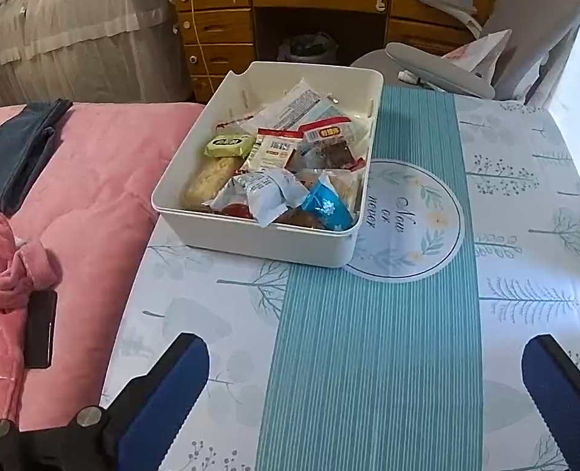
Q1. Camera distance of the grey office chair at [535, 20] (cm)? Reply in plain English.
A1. From where the picture was taken, the grey office chair at [535, 20] is about 59.7 cm away.

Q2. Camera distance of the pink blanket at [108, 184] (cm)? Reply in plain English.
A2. From where the picture was taken, the pink blanket at [108, 184] is about 76.1 cm away.

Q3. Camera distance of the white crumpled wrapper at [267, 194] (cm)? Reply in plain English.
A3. From where the picture was taken, the white crumpled wrapper at [267, 194] is about 39.1 cm away.

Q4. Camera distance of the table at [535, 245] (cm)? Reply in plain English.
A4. From where the picture was taken, the table at [535, 245] is about 43.6 cm away.

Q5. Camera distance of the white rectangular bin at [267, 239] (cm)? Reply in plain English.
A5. From where the picture was taken, the white rectangular bin at [267, 239] is about 41.6 cm away.

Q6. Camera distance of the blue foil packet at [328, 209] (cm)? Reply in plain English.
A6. From where the picture was taken, the blue foil packet at [328, 209] is about 40.0 cm away.

